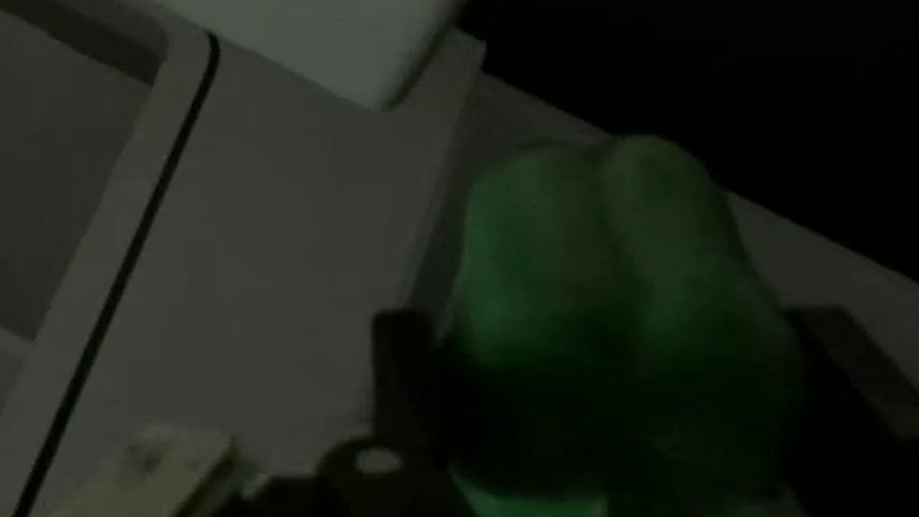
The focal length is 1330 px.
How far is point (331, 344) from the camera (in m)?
0.29
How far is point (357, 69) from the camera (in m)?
0.23
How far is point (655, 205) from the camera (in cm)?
17.0
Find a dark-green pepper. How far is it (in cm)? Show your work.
Pixel: (625, 273)
Endpoints: (436, 362), (804, 362)
Apparent size = 804 − 436 = 368 px
Real size ≈ 4.3 cm
Distance from the camera = focal length × real size / apparent size = 1330 × 4.3 / 368 = 15.5 cm
